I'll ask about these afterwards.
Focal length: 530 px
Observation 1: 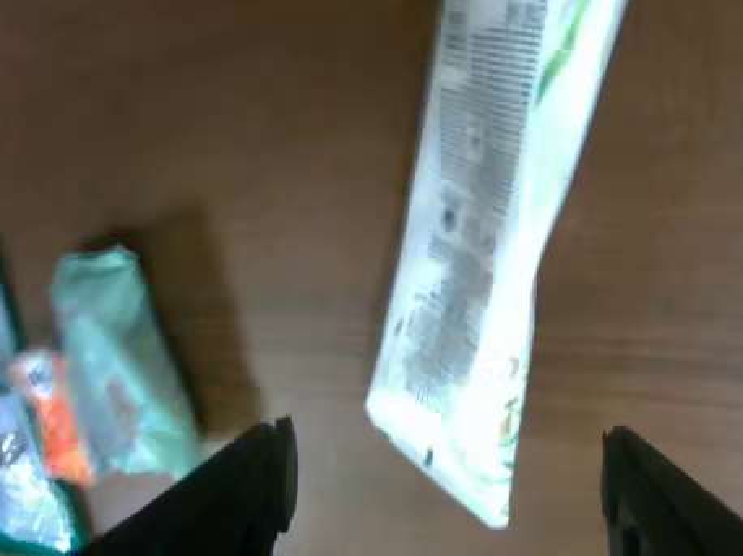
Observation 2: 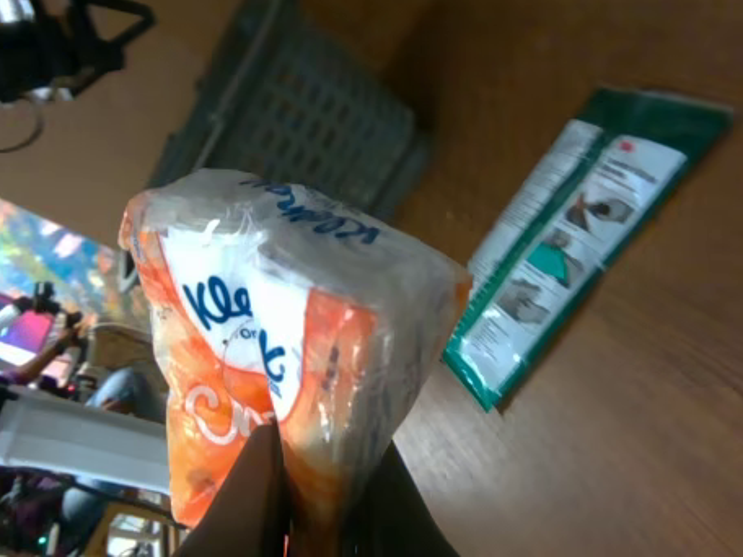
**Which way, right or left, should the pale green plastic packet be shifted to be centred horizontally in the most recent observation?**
Left.

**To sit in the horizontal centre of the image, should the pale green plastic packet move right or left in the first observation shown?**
Right.

